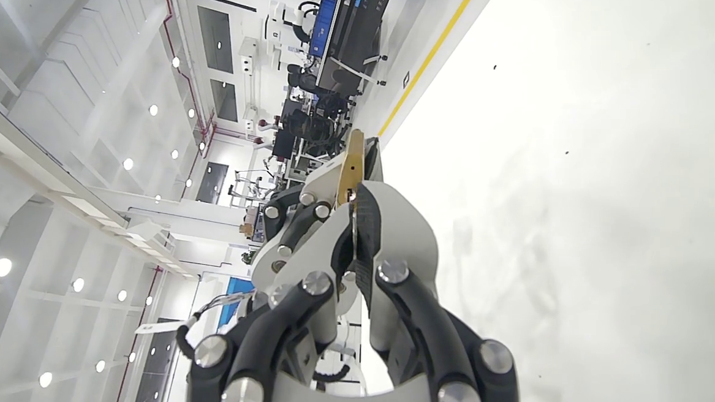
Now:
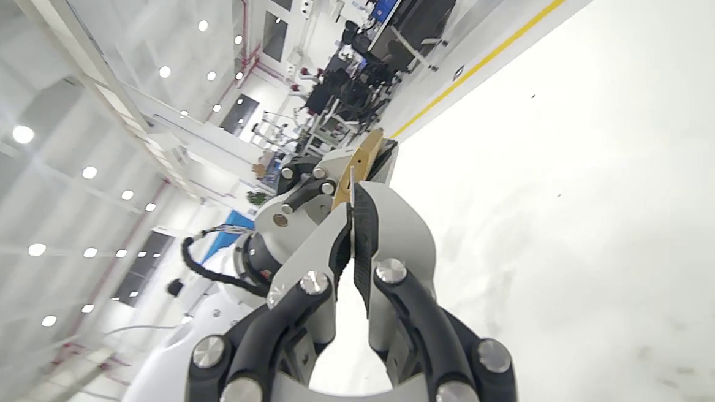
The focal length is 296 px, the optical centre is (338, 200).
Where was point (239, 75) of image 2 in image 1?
[202, 145]
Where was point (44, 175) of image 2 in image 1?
[34, 301]
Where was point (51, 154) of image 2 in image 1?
[35, 277]
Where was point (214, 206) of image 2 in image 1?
[213, 278]
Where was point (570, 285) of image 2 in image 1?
[617, 235]
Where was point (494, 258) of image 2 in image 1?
[516, 235]
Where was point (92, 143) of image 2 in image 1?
[74, 254]
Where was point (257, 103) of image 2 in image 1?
[226, 166]
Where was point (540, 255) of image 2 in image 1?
[568, 215]
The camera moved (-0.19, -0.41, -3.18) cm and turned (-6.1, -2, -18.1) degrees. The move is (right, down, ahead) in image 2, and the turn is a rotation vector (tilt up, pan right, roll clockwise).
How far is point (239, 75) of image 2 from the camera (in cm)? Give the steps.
Match in image 1: (202, 145)
Lens distortion: small
With the camera's turn undone = (202, 145) rotated by (6.1, 2, 18.1) degrees = (239, 74)
Shift in y = 74 - 75 = -1 px, too small to triangulate
Depth by eye ≈ 604.1 cm
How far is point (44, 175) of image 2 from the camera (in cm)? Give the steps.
Match in image 1: (34, 301)
Lens distortion: too large to triangulate
Depth by eye ≈ 316.4 cm
